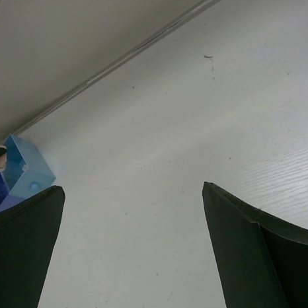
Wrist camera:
Which of the two, the spot at pixel x=292, y=169 or the spot at pixel x=162, y=29, is further from the camera?

The spot at pixel x=162, y=29.

Could you estimate how far the spot at pixel x=253, y=18 is from the camera?

18.1in.

Looking at this photo, what's the depth of the spot at pixel x=263, y=302?

3.1in.

what's the real distance the spot at pixel x=263, y=302 to the spot at pixel x=253, y=18

19.5in.

